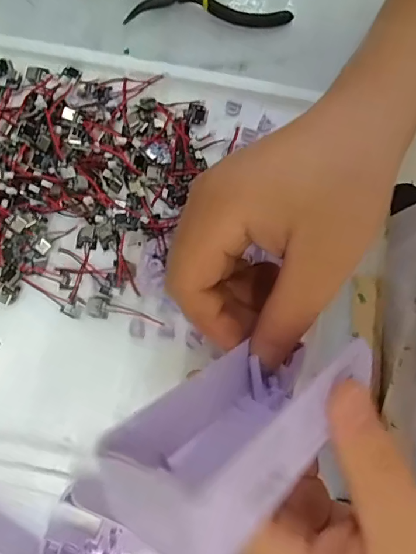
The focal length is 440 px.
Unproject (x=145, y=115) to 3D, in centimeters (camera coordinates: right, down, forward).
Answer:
(-4.0, -10.5, 27.9)

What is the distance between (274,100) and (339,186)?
0.15m

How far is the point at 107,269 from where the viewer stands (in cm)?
26.4

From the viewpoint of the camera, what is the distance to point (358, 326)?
0.29 metres

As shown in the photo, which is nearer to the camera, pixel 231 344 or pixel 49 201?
pixel 231 344

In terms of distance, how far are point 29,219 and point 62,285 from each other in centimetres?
4.4

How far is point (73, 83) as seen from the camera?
27.6cm

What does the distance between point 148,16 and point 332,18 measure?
0.441ft

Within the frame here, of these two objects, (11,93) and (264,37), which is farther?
(264,37)

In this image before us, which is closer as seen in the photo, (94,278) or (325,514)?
(325,514)

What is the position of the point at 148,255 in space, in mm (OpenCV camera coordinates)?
(-36, -13, 267)

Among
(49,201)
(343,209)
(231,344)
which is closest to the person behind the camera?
(343,209)

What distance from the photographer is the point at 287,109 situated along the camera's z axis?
0.941 feet

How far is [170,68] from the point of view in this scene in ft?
0.92

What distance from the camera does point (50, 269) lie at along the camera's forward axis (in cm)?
26.3

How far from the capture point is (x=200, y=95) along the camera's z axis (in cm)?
28.5

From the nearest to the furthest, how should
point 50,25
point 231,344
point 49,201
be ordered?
point 231,344, point 49,201, point 50,25

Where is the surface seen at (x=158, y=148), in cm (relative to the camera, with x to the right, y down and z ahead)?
(-3.1, -8.1, 27.2)

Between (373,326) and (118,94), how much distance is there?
0.734ft

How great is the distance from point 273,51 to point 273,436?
278 millimetres

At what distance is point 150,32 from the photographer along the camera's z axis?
30.7 cm

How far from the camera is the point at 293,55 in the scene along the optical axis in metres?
0.31

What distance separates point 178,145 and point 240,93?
5.6 cm
